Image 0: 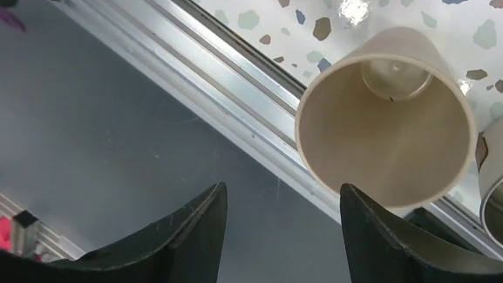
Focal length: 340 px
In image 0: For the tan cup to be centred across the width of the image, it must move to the left.
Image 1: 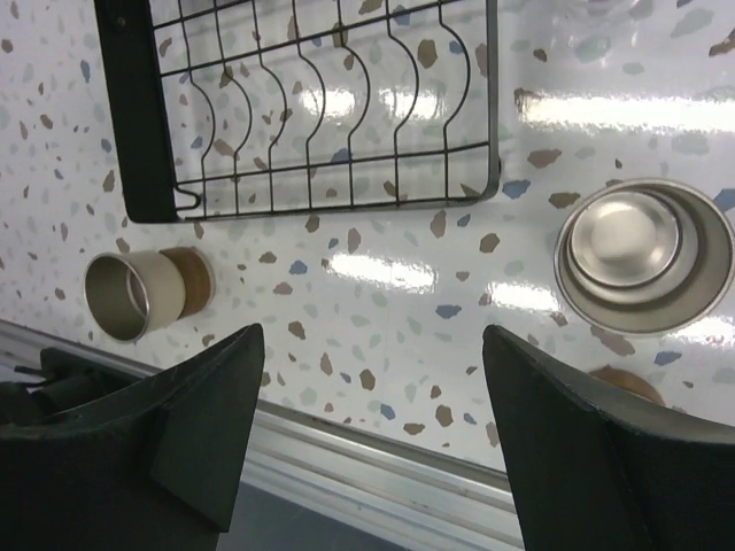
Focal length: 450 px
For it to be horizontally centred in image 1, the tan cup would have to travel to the right.
